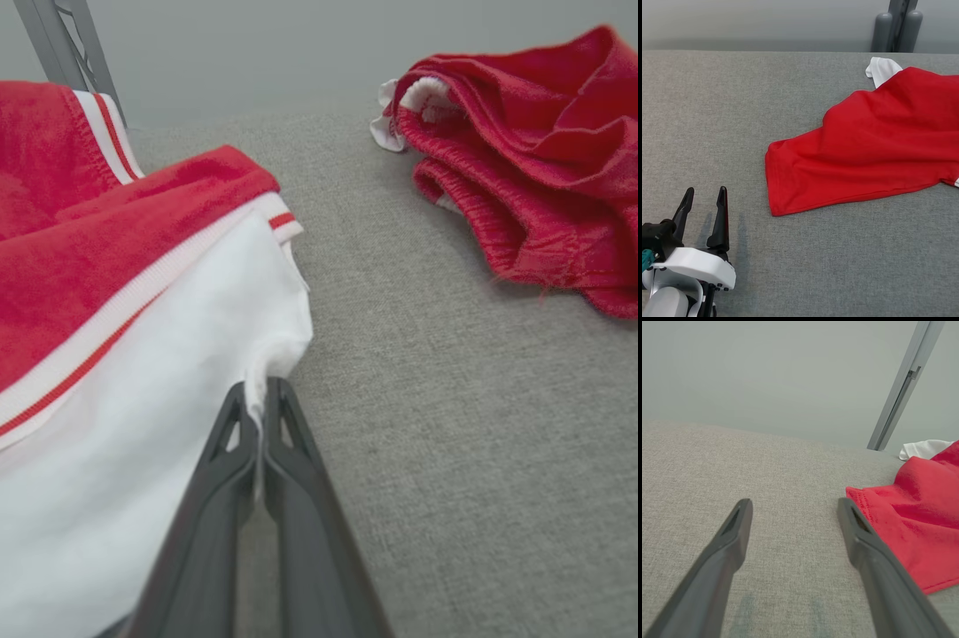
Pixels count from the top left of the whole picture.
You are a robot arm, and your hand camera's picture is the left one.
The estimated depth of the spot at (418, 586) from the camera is 3.8 inches.
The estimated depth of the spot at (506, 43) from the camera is 22.7 inches.
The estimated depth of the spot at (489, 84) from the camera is 6.2 inches.
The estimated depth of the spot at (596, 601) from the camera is 3.9 inches.
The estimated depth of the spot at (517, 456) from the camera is 4.7 inches.
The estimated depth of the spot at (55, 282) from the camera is 5.0 inches.
